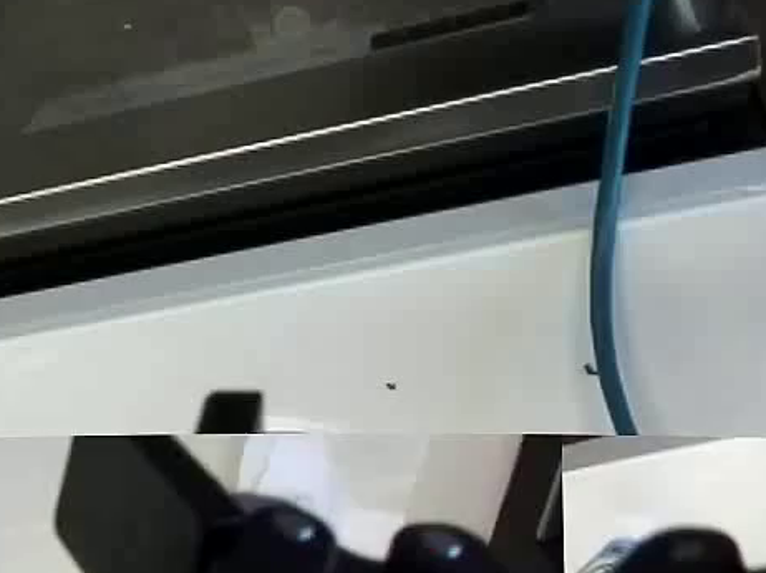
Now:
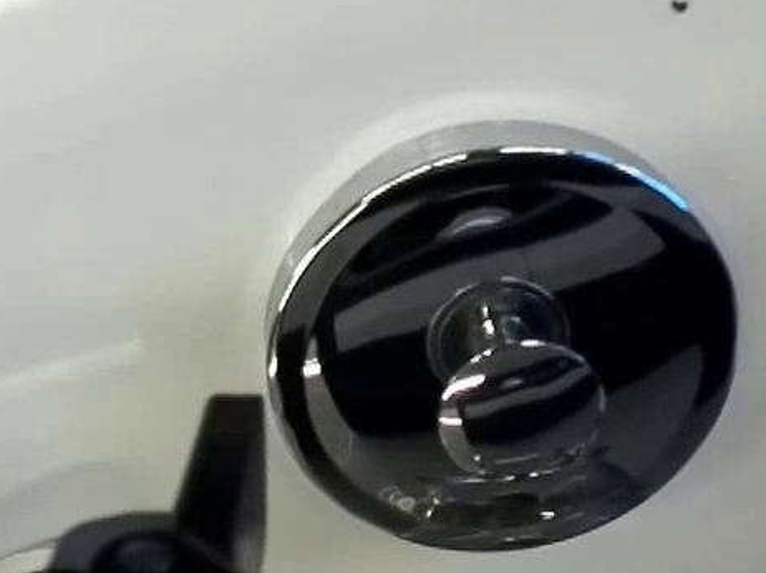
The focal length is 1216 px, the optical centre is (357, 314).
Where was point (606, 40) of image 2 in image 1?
[353, 398]
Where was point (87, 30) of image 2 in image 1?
[65, 368]
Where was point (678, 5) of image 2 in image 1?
[394, 385]
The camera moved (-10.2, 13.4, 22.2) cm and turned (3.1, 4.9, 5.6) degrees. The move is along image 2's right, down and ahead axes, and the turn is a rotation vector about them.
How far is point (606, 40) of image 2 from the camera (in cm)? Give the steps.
Match in image 1: (353, 398)
Lens distortion: small
Without the rotation = (353, 398) rotated by (-3.1, -4.9, -5.6) degrees = (260, 470)
Shift in y = 470 − 40 = 430 px
Pixels from centre = 470 − 314 = 156 px
Depth = (focal length × move down − pixels from centre × move ahead) ÷ shift = (1216 × 13.4 − 156 × 22.2) ÷ 430 = (16294.4 − 3463.2) ÷ 430 = 12831.2 ÷ 430 = 29.8 cm
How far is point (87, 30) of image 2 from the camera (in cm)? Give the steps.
Match in image 1: (65, 368)
Lens distortion: small
Without the rotation = (65, 368) rotated by (-3.1, -4.9, -5.6) degrees = (-39, 471)
Shift in y = 471 − 30 = 441 px
Pixels from centre = 471 − 314 = 157 px
Depth = (focal length × move down − pixels from centre × move ahead) ÷ shift = (1216 × 13.4 − 157 × 22.2) ÷ 441 = (16294.4 − 3485.4) ÷ 441 = 12809 ÷ 441 = 29.0 cm
